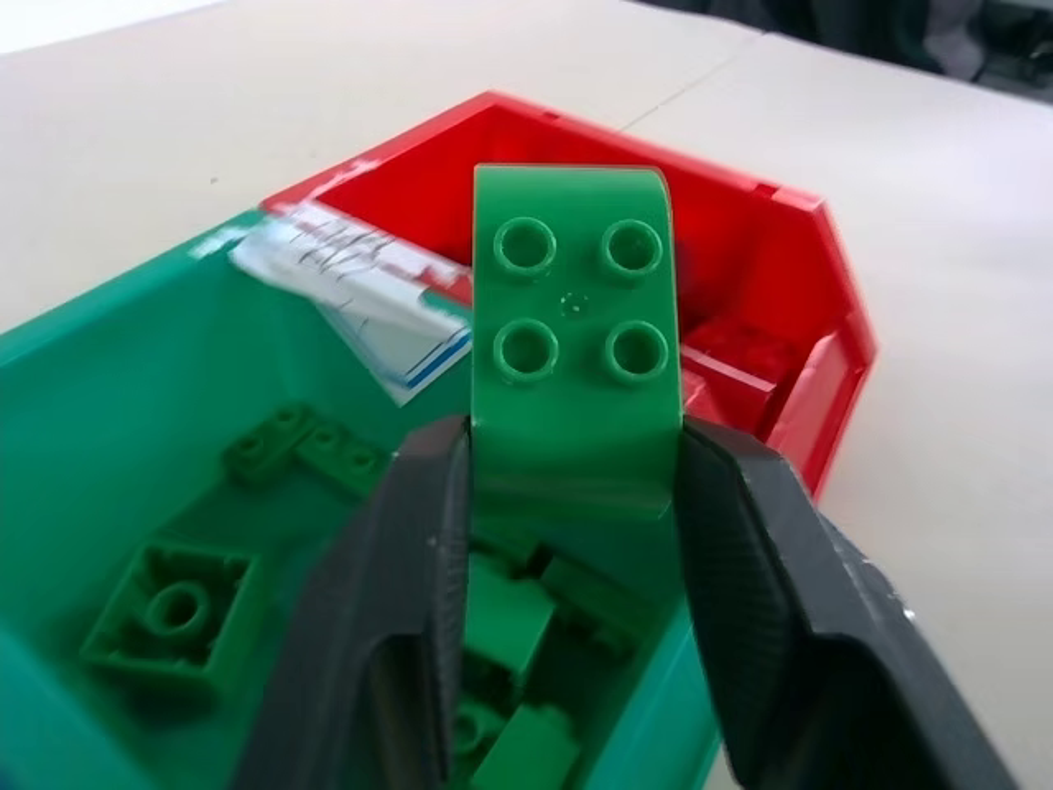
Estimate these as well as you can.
width of the small green block @ [260, 453] (millimetres)? 16 mm
What is the distance between the camera and the small green block @ [260, 453] (millimetres)? 203 mm
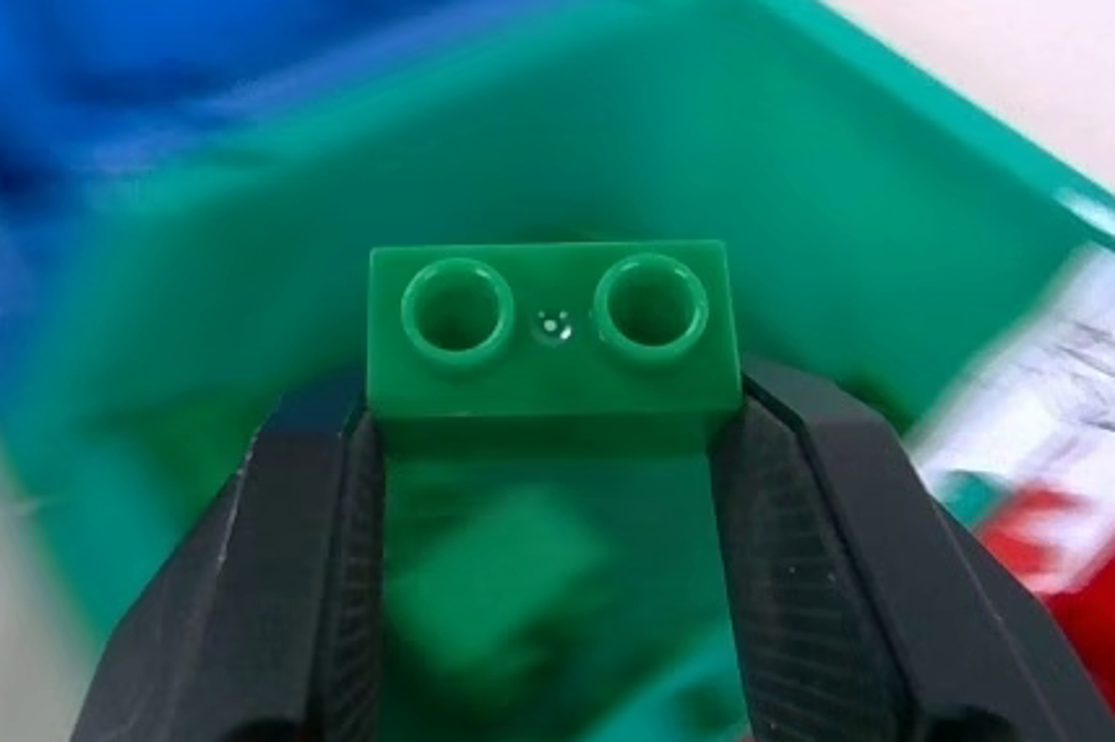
What is the distance between the camera and the small green block @ [574, 347] (millimetres)? 88 mm
